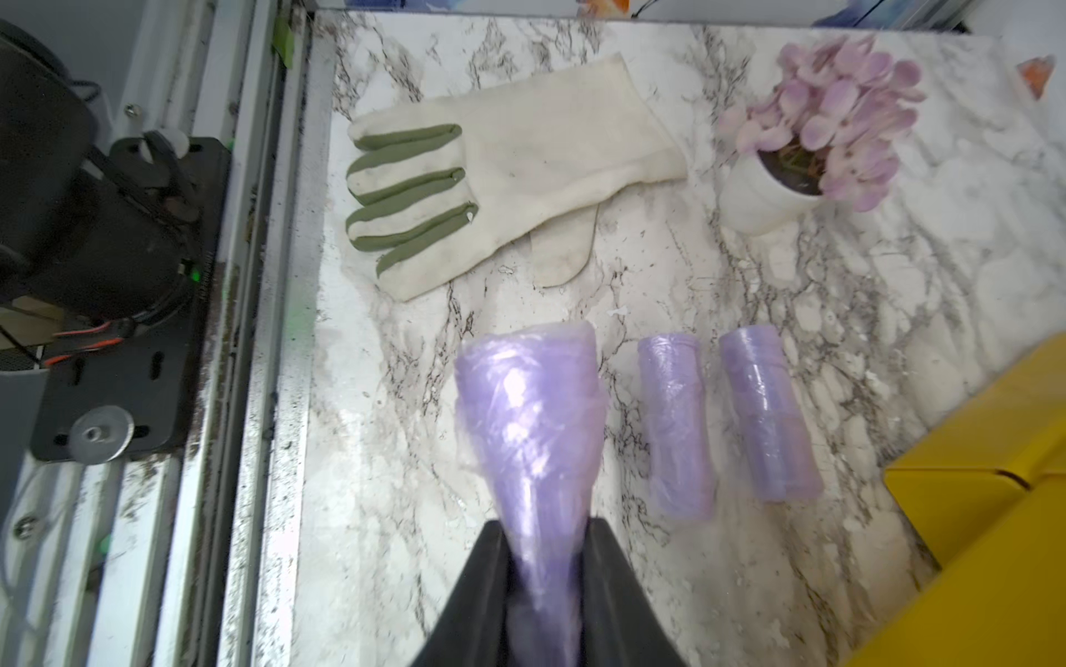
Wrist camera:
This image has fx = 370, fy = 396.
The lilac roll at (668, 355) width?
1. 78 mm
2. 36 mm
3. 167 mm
2
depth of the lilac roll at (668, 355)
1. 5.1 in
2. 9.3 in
2
